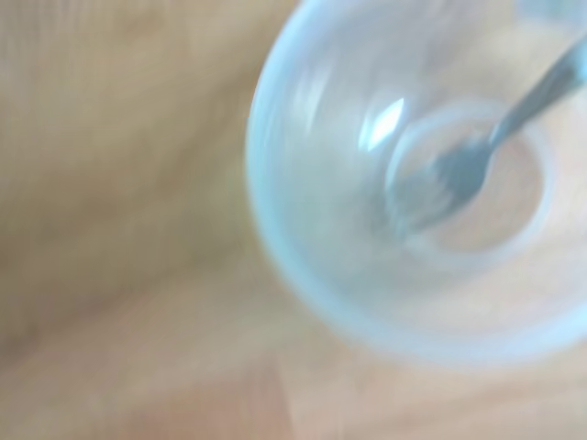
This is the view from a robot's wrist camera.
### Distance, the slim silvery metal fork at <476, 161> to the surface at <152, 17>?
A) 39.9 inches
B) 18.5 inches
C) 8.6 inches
C) 8.6 inches

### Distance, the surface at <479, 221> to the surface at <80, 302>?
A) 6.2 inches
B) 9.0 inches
B) 9.0 inches

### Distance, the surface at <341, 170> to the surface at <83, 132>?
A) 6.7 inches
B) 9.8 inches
A) 6.7 inches

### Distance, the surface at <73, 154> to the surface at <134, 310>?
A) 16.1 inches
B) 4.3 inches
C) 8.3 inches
B) 4.3 inches

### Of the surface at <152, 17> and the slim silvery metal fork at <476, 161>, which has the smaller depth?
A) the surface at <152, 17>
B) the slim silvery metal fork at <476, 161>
B) the slim silvery metal fork at <476, 161>

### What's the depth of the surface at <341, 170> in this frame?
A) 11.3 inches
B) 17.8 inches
A) 11.3 inches

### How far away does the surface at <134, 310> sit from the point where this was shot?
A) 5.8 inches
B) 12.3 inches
B) 12.3 inches

